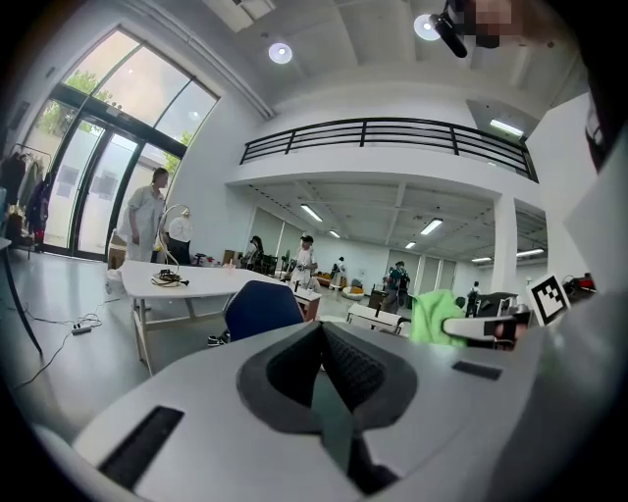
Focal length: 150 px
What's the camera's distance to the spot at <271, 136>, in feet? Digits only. 9.9
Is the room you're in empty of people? No, several people are in the room.
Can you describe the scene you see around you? I'm in a bright, white-walled hall with tall windows on the left and a balcony with a black railing above. Several people are standing around the room, near tables and equipment. My dark gripper is in front, with a white table and something dark blue just beyond it.
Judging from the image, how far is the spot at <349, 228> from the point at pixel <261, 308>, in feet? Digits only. 16.3
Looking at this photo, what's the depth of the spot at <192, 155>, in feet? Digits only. 7.6
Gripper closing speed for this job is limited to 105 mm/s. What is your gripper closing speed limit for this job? 105 mm/s.
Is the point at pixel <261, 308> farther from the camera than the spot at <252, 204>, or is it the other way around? spot at <252, 204>
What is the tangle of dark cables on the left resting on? A white table.
